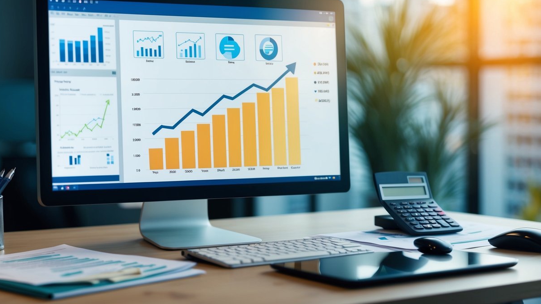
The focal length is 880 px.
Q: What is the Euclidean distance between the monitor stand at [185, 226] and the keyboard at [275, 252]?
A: 0.8ft
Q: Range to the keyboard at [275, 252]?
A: 4.0ft
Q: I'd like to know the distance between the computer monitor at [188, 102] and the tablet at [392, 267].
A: 1.4ft
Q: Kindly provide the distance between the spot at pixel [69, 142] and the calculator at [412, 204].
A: 1.9ft
